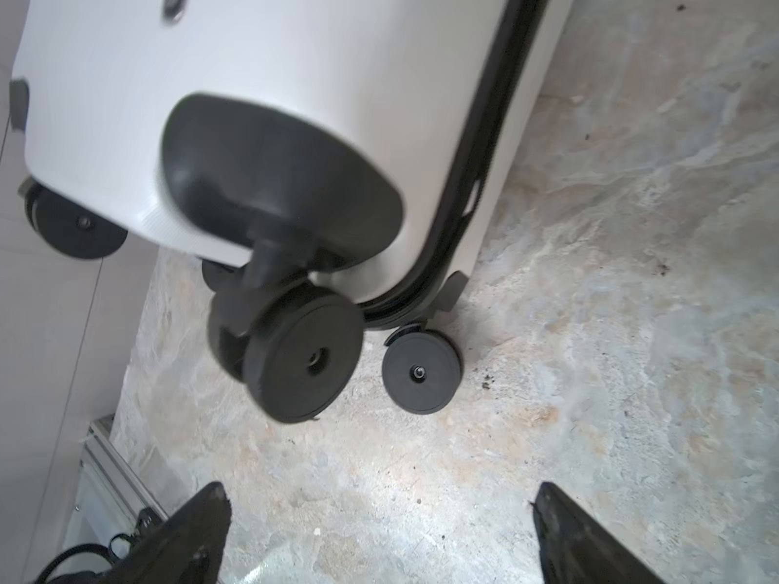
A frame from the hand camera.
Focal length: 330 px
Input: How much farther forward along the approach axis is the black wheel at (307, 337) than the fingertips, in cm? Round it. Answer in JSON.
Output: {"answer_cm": 5}
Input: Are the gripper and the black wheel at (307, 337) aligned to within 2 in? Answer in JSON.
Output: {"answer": true}
